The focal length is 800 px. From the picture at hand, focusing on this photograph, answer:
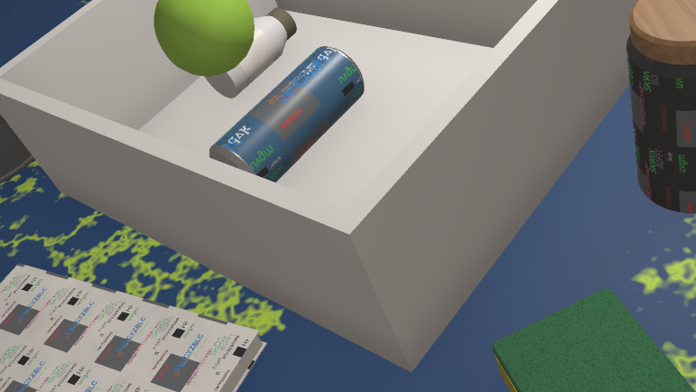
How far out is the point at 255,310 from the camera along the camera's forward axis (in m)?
0.535

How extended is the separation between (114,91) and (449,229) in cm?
38.8

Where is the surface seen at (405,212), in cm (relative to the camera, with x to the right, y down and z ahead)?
(3.0, 0.9, 41.3)

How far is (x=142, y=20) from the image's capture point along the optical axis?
712mm

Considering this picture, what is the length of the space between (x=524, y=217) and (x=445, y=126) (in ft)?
0.406

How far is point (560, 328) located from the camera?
1.368 ft

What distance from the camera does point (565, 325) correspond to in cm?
41.7

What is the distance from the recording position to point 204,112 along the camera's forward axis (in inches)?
28.63

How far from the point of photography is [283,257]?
0.465m

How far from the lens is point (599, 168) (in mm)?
530

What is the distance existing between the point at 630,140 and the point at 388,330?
22.8 centimetres

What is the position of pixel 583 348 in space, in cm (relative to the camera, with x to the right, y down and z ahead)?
(12.1, 7.8, 40.4)

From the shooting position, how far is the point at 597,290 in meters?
0.462

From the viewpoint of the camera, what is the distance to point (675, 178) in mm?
458

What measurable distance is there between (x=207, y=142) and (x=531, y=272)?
325 millimetres

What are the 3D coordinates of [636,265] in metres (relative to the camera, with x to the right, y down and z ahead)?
(0.170, 0.041, 0.466)
